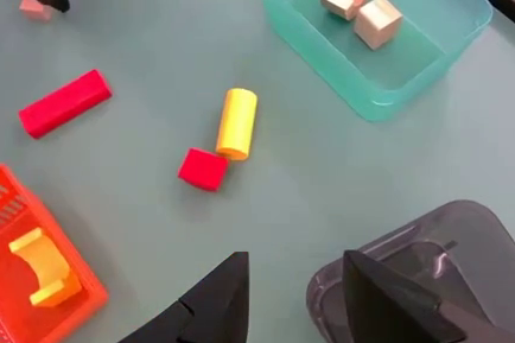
d(the yellow wooden arch block seen at (35, 246), the red block seen at (78, 95)): 0.157 m
real length of the red block seen at (78, 95): 0.091 m
width across the red block seen at (78, 95): 0.032 m
the red block seen at (78, 95) or the yellow wooden arch block seen at (35, 246) in front: The yellow wooden arch block
